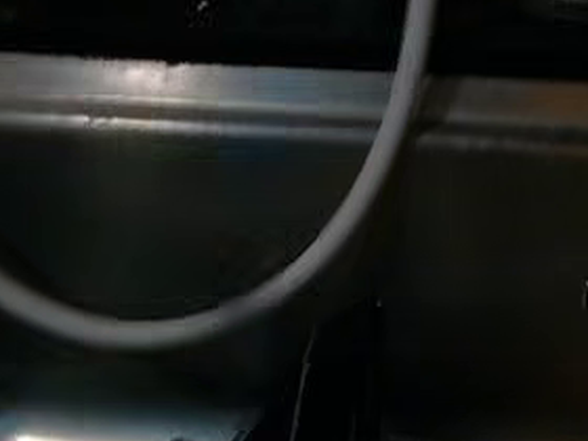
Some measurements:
[request] Which is at a greater distance from the camera, the spot at 158,82 or the spot at 93,404?
[reply] The spot at 93,404
[request] For this image, determine the depth of the spot at 240,179.
[reply] About 0.369 m
[request] What's the range from the camera to the spot at 148,225?
[reply] About 0.391 m
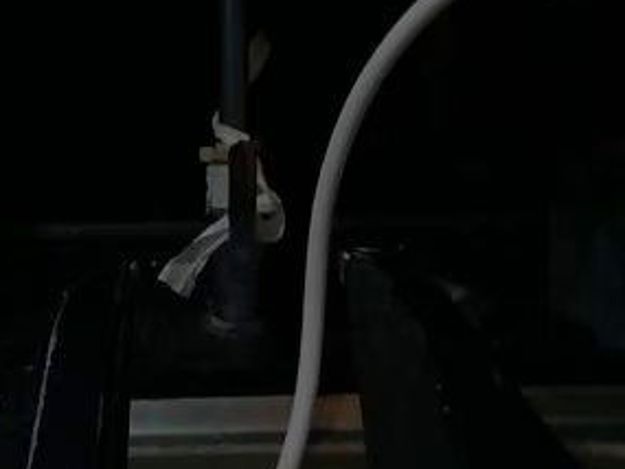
[request] For this image, determine the depth of the spot at 101,386.
[reply] About 0.080 m
[request] What's the range from the camera to the spot at 165,452?
[reply] About 0.457 m
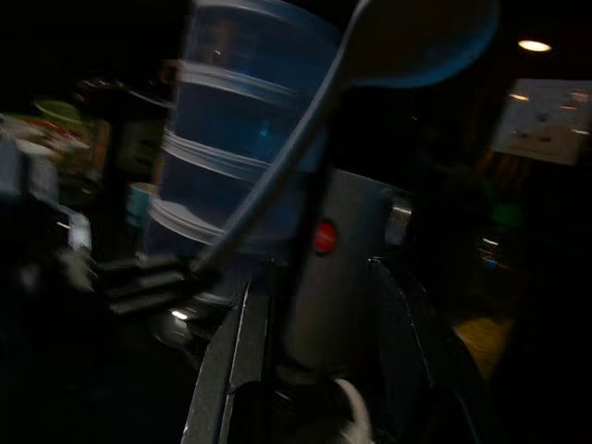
[request] For this image, determine the depth of the spot at 194,206.
[reply] About 0.551 m
[request] What's the range from the camera to the spot at 362,235?
[reply] About 0.414 m
